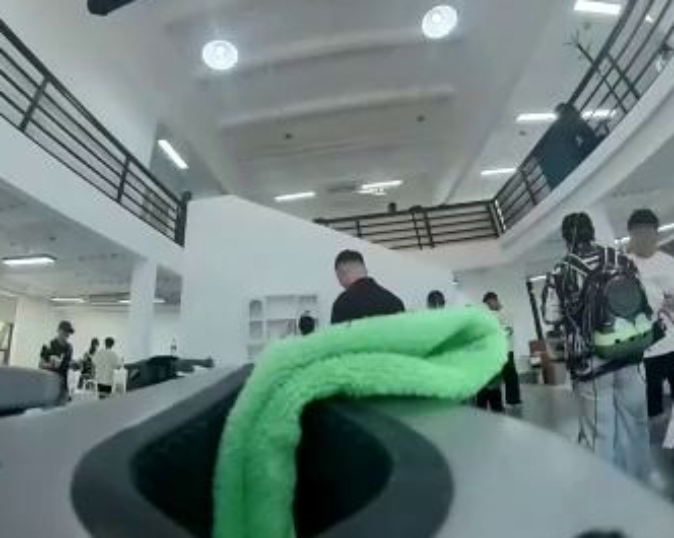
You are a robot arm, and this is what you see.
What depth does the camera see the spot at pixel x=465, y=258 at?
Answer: 5.189 m
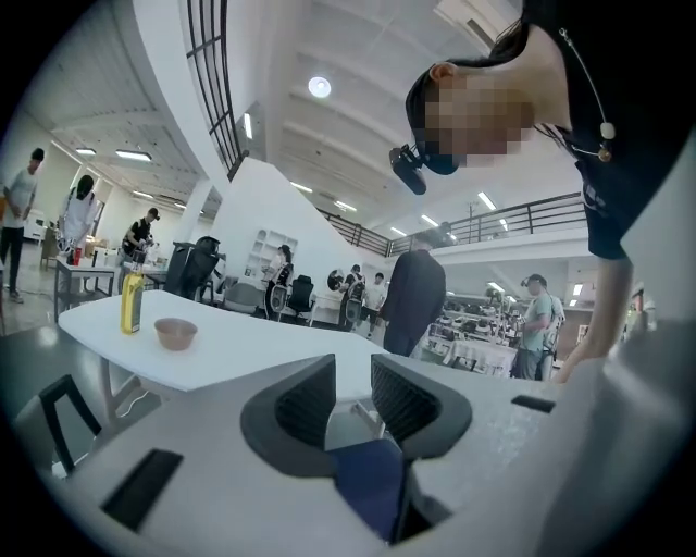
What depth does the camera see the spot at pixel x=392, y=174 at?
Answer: 4.961 m
